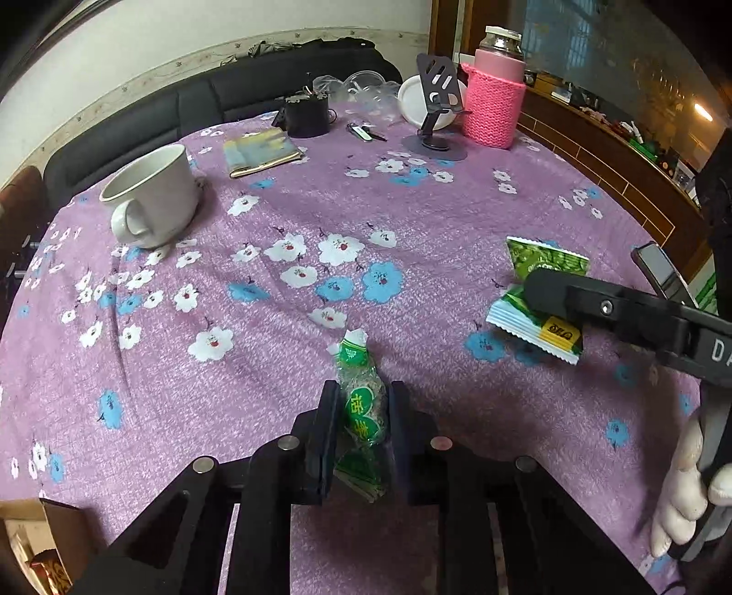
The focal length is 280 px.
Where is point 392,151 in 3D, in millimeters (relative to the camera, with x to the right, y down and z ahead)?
(35, -186, 279)

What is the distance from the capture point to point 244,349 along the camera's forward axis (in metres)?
0.137

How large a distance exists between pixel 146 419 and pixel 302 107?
1.167ft

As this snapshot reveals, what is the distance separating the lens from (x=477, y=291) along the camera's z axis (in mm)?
166

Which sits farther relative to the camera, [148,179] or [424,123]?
[424,123]

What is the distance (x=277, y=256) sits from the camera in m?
0.173

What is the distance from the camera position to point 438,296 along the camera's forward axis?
161 millimetres

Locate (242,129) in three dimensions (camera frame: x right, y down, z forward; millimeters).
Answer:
(-178, -278, 324)

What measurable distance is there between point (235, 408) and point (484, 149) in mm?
397

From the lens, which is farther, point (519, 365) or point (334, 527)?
point (519, 365)

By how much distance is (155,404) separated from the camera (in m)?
0.117

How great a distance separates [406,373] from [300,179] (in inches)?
8.04

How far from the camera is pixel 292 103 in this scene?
0.871 ft

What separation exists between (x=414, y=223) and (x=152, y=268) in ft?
0.677

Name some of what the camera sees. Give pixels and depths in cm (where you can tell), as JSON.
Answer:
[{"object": "clear green-labelled snack packet", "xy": [359, 403]}, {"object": "cardboard box", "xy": [39, 546]}, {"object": "pea bag", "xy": [543, 258], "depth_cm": 12.4}, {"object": "purple flowered tablecloth", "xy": [412, 206], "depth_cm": 21.3}, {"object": "pink-sleeved flask", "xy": [494, 101], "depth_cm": 25.0}, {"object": "phone stand", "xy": [437, 115], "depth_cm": 27.0}]

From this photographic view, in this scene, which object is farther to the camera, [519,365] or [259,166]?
[259,166]

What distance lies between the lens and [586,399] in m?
0.125

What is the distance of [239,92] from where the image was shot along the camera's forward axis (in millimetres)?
814
